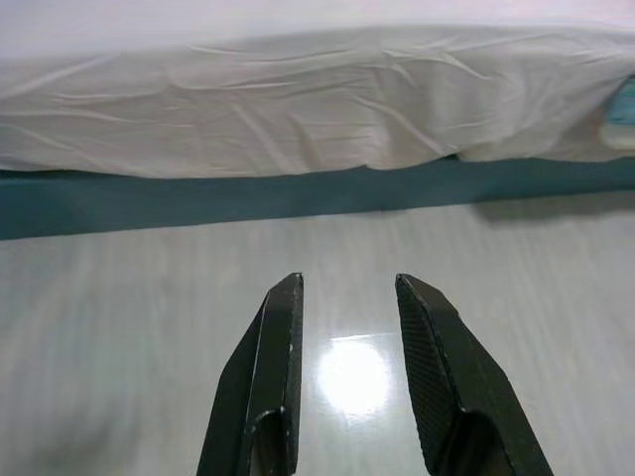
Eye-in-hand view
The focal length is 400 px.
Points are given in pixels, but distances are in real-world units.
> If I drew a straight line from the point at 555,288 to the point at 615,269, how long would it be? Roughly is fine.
Approximately 153 millimetres.
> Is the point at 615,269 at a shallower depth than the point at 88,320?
No
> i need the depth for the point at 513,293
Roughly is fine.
802 millimetres or so.
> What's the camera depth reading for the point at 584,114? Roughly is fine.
Around 573 millimetres.
